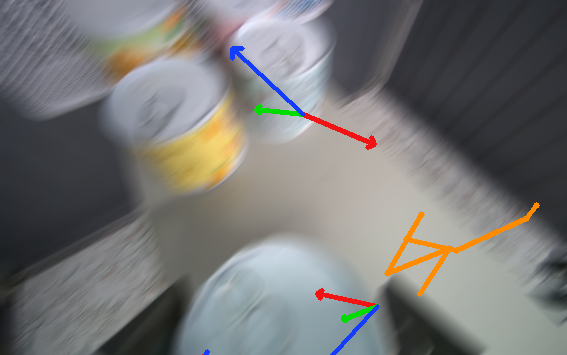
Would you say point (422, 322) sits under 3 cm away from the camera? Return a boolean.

False

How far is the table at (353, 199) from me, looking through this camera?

16.1 cm

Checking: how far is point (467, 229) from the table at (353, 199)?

8.5 cm

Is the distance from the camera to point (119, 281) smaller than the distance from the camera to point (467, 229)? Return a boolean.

False

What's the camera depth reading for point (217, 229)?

15.3 cm

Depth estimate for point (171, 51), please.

15.2 cm

